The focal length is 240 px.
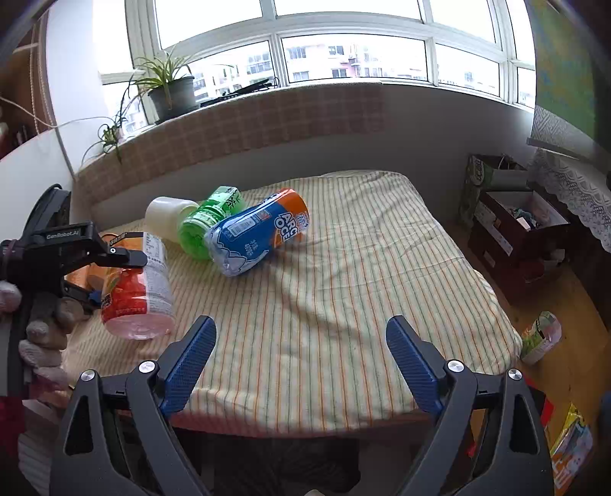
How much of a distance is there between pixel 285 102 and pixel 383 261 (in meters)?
0.414

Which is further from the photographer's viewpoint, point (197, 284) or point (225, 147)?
point (225, 147)

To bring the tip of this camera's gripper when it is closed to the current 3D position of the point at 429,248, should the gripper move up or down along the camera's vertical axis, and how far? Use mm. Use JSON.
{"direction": "up", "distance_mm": 43}

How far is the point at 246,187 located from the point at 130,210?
15.26 inches

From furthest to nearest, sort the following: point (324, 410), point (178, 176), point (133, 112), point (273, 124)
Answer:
point (133, 112) > point (178, 176) > point (273, 124) > point (324, 410)

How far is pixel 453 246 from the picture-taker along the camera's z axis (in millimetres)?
260

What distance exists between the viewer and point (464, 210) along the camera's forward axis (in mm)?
620

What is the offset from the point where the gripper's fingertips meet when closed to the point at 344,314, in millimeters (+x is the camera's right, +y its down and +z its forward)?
(40, 21, 86)

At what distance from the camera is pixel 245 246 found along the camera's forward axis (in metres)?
0.249

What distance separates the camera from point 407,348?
85 millimetres

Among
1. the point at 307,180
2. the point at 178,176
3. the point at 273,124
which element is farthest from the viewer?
the point at 178,176

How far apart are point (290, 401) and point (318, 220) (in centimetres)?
24.7

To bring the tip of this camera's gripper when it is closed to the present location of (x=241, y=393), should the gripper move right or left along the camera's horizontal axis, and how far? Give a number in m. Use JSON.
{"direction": "left", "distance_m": 0.052}

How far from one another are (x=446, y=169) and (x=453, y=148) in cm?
7.0

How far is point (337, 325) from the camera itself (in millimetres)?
206

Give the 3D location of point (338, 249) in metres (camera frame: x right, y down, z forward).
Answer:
(0.045, -0.005, 0.286)

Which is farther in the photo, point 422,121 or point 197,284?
point 422,121

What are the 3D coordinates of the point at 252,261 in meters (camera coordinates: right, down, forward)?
(-0.055, 0.009, 0.261)

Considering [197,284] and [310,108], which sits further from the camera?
[310,108]

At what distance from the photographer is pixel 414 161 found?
0.550 m

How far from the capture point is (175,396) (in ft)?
0.214

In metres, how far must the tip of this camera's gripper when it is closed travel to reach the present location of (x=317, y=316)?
0.091

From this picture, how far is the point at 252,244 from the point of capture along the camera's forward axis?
0.254 metres

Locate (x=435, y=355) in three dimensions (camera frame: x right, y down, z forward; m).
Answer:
(0.052, 0.039, 0.074)

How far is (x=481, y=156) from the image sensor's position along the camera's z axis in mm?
517

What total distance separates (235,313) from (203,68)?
134.2 centimetres

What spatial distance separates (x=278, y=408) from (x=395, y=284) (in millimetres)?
166
